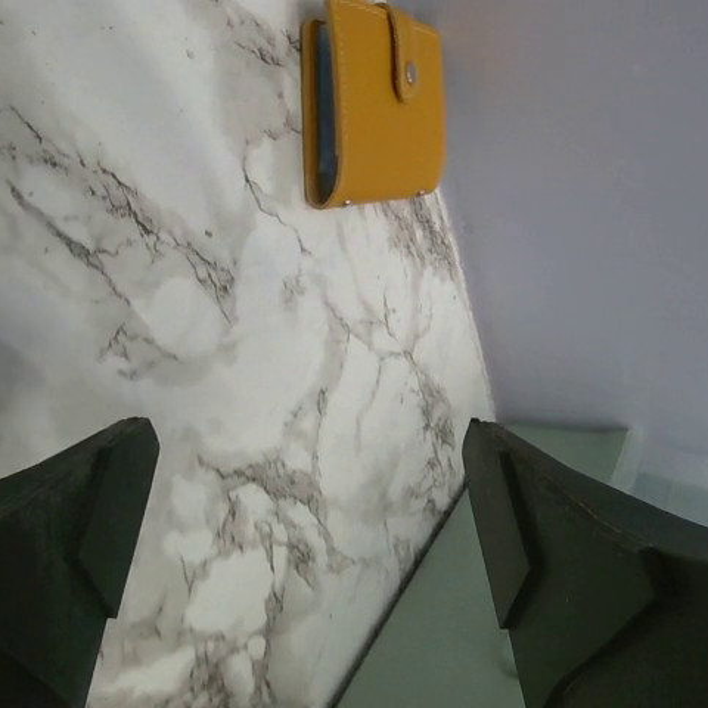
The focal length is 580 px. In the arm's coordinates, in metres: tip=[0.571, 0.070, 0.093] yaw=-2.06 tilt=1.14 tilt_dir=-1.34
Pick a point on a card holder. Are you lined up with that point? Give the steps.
Card holder: at (373, 124)
Spot straight below the gripper: (131, 395)
Error right in the picture ≈ 0.113 m
Error up in the picture ≈ 0.093 m
Picture right, in the arm's axes = (cos(yaw), sin(yaw)) = (cos(-2.06), sin(-2.06)) = (-0.470, -0.883)
Picture up, in the arm's axes = (-sin(yaw), cos(yaw)) = (0.883, -0.470)
Move = error right × picture right + error up × picture up = 0.113 × (-0.470, -0.883) + 0.093 × (0.883, -0.470) = (0.029, -0.143) m
Goal = tip + move = (0.571, 0.070) + (0.029, -0.143) = (0.600, -0.073) m
Distance to move = √(0.029² + (-0.143)²) = 0.146 m
Lined up (within 0.02 m)? 0.146 ≥ 0.02, so no
